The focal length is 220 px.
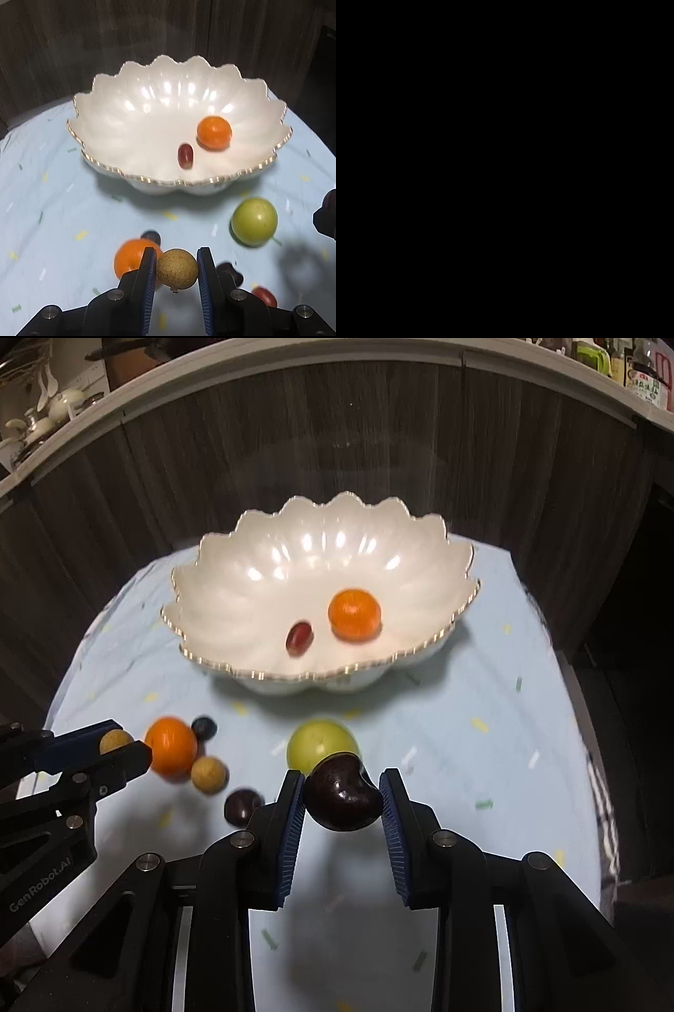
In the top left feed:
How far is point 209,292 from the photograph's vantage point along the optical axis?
73 mm

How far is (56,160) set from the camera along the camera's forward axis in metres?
0.292

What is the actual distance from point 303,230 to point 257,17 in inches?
23.19

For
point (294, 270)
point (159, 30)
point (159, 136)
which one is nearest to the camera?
point (294, 270)

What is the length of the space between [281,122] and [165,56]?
0.760ft

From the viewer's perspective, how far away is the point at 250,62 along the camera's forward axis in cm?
60.7

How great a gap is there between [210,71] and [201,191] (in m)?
0.247

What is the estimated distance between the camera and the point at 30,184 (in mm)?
263

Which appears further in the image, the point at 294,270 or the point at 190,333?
the point at 294,270

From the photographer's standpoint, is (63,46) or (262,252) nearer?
(262,252)

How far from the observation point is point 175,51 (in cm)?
52.5

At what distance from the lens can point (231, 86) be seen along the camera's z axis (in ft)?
1.119

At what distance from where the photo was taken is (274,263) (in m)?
0.192

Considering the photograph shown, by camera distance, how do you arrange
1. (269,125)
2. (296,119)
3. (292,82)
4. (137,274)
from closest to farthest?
(137,274) < (269,125) < (296,119) < (292,82)

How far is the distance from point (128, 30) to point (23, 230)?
18.40 inches

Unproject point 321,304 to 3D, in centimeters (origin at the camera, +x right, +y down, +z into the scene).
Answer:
(16.1, 13.5, 15.3)

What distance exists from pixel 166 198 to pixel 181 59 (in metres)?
0.450

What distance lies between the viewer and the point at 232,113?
33.8cm

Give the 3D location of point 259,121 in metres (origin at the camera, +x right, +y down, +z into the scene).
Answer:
(0.132, -0.071, 0.297)

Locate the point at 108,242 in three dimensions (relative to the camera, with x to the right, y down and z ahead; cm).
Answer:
(-6.2, 7.6, 21.2)

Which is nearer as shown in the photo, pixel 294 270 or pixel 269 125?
pixel 294 270

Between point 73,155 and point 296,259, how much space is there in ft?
1.035

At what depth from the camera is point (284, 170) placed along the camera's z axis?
0.889ft
